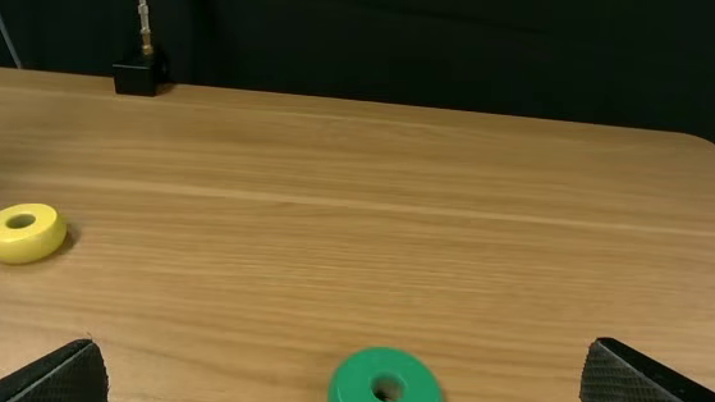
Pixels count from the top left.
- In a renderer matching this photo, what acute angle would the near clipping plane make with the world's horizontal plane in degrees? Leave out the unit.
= 57
